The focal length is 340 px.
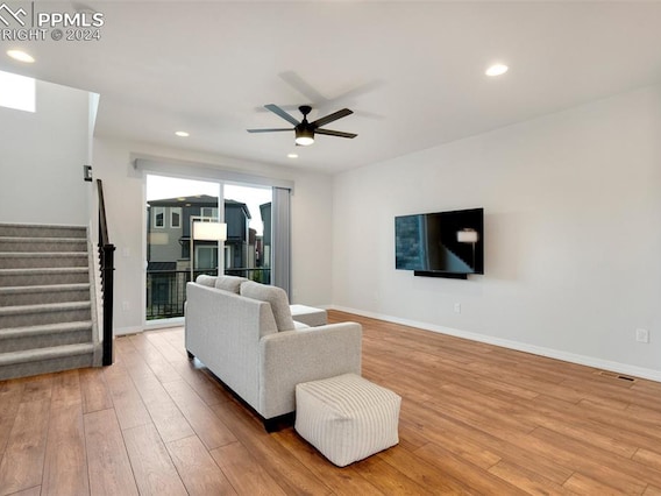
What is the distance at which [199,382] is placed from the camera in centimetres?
303

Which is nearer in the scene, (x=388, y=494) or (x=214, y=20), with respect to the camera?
(x=388, y=494)

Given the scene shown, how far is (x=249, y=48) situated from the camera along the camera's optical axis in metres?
2.57

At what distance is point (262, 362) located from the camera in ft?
7.13

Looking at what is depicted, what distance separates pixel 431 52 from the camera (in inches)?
103

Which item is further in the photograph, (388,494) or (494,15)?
(494,15)

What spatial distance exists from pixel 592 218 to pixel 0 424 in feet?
17.4

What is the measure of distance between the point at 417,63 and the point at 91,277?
4.29m

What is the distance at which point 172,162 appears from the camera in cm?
508

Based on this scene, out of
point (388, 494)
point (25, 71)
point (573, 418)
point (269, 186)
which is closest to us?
point (388, 494)

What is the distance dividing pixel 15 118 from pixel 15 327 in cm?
342

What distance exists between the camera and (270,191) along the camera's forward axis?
6.26 meters

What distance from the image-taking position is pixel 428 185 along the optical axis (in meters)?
5.14

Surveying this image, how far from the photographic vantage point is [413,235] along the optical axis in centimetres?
512

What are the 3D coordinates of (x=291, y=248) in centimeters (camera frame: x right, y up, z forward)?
(-72, -1, 632)

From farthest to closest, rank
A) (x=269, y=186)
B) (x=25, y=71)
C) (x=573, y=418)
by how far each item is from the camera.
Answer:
(x=269, y=186) → (x=25, y=71) → (x=573, y=418)

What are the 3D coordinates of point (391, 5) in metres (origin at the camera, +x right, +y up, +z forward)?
(0.38, 1.51, 2.12)

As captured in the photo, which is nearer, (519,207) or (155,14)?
(155,14)

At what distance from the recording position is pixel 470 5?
2.11 m

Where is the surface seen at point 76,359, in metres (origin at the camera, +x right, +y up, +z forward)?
(-2.54, -1.11, 3.40)

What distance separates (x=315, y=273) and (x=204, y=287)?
3555 millimetres

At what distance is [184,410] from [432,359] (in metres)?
2.50

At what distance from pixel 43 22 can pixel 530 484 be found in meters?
4.09
